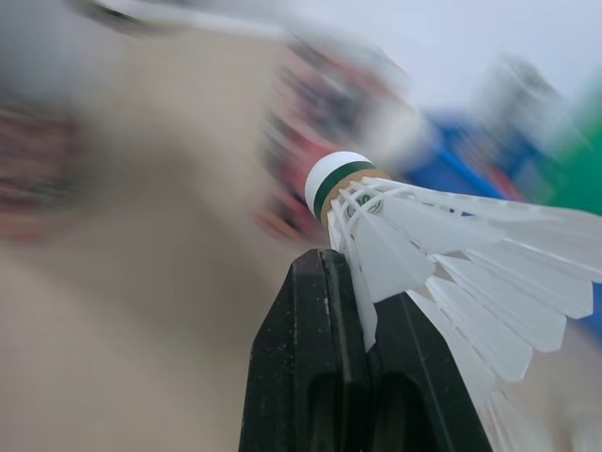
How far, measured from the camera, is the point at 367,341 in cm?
6.2

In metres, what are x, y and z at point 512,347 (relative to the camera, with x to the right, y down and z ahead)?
(0.059, 0.034, 0.103)

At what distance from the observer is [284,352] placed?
60mm

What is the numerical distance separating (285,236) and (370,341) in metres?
0.197

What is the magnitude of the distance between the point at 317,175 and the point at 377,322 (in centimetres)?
5.7

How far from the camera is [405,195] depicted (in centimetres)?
9.7

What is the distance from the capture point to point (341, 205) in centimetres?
9.8

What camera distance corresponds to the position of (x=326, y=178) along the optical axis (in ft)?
0.351

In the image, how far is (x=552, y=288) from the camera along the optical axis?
10.3 cm

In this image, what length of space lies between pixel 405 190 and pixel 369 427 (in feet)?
0.195

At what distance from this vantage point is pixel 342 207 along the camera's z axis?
0.097 meters

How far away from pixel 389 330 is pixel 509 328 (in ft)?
0.205

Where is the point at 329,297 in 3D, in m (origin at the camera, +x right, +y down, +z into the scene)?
(0.005, 0.013, 0.068)

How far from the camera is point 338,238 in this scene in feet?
0.300

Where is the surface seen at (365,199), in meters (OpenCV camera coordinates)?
(0.016, -0.007, 0.097)

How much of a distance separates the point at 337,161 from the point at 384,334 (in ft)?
0.204

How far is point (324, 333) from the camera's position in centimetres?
6.1
